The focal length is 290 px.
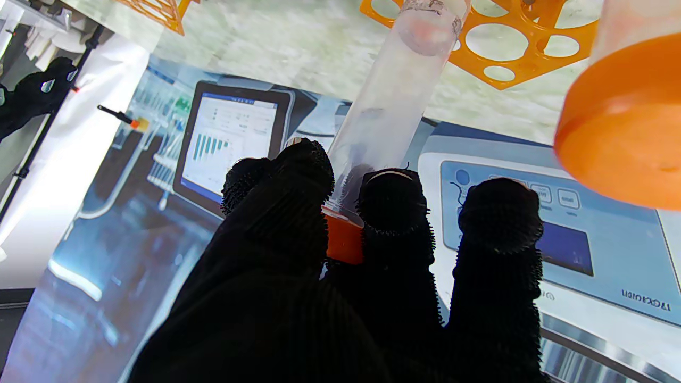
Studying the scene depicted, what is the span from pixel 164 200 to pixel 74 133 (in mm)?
689

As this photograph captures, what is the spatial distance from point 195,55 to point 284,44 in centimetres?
39.4

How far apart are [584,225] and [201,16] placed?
66.4 centimetres

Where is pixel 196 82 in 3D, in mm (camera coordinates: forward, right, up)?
(969, -473, 362)

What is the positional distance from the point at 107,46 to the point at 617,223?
5.592 feet

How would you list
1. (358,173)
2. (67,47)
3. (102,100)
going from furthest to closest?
(67,47) → (102,100) → (358,173)

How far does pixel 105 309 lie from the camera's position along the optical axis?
846 millimetres

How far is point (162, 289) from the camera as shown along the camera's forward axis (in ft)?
2.55

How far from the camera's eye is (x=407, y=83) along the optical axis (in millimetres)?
127

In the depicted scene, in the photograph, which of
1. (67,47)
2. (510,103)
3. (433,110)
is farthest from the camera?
(67,47)

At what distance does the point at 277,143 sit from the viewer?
0.76m

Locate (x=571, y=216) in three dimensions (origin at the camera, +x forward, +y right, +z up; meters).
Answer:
(0.457, 0.370, -0.041)

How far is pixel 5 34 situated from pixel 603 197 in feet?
11.39

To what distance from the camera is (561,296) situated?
1.429 ft

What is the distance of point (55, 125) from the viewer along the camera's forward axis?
1156 millimetres

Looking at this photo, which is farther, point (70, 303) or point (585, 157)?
point (70, 303)

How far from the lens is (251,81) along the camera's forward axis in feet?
2.84

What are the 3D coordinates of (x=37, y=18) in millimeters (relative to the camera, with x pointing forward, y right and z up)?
(1307, -1391, 794)

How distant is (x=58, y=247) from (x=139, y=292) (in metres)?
0.44

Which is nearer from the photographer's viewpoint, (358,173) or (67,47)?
(358,173)

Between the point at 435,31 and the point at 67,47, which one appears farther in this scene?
the point at 67,47

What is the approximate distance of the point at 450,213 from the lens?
53.0cm

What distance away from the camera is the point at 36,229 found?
1.23m
